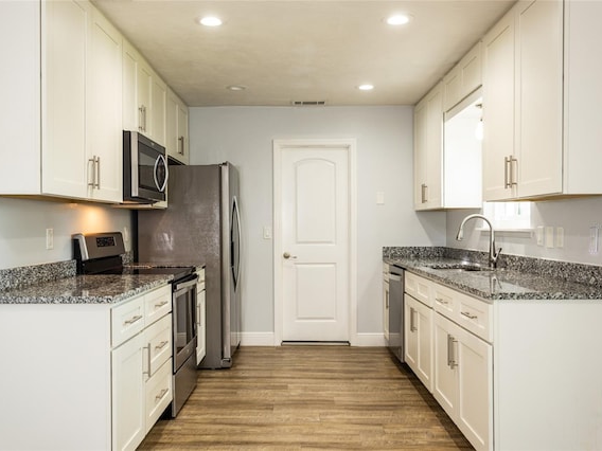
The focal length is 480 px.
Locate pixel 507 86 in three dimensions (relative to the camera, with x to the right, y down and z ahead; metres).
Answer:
(1.13, -0.76, 2.67)

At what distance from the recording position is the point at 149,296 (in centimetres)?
261

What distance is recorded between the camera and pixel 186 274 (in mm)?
3367

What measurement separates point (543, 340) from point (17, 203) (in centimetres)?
259

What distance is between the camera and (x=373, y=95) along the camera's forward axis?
173 inches

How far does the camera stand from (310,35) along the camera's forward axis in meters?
3.00

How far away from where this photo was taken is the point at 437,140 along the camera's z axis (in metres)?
4.02

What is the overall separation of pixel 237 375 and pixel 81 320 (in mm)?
1998

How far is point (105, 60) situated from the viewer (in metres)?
2.72

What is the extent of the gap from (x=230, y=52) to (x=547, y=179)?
7.04 ft

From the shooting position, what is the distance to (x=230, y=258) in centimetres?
411

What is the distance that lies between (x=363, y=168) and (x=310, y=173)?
1.74 feet

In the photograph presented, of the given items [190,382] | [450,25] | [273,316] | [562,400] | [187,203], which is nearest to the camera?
[562,400]

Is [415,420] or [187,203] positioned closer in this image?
[415,420]

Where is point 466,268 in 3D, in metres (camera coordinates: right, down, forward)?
(1.26, 0.33, 3.69)

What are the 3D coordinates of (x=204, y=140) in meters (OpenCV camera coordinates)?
(-0.96, -0.84, 4.75)

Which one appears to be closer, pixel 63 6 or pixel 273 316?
pixel 63 6

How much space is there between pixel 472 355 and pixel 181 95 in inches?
128

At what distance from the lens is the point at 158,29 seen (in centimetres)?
288

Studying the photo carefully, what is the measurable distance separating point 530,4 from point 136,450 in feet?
10.1

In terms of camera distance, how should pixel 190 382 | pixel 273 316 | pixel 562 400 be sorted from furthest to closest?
pixel 273 316 > pixel 190 382 > pixel 562 400

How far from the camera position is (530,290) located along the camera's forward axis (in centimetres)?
223
